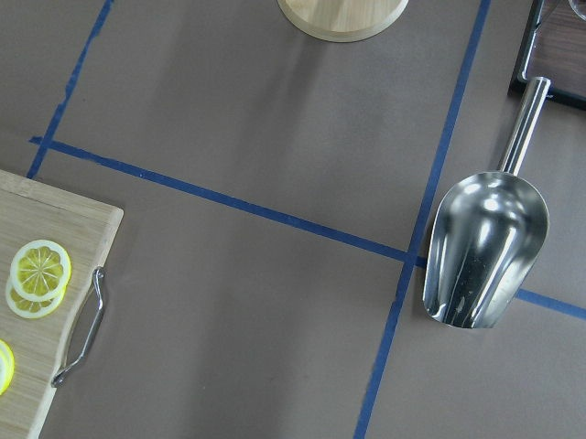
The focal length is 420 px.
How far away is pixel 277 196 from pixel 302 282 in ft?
0.296

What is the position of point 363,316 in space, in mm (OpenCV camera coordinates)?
(66, 95, 407)

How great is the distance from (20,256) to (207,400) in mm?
227

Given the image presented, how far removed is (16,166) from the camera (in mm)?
447

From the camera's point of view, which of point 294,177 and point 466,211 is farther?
point 294,177

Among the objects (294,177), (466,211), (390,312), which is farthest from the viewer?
(294,177)

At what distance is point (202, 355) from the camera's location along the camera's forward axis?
0.407 metres

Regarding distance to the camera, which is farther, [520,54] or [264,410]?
[520,54]

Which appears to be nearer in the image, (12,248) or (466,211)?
(466,211)

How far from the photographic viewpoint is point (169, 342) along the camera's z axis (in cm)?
41.0

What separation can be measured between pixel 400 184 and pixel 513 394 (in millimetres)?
222

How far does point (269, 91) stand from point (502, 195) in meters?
0.251

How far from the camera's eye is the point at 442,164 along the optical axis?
0.430 metres

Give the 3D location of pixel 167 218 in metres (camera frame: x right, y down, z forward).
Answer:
(-0.129, 0.000, 0.431)

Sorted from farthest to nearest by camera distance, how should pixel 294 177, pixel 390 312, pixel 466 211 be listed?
pixel 294 177
pixel 390 312
pixel 466 211

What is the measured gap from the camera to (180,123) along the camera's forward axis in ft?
1.470

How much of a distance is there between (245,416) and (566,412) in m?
0.295

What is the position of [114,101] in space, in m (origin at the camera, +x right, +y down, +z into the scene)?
(-0.193, -0.126, 0.456)

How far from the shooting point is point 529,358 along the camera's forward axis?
395mm

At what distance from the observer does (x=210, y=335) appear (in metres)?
0.410

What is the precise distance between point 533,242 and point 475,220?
0.170 ft

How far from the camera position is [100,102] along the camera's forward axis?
1.496ft

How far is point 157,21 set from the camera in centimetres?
47.0
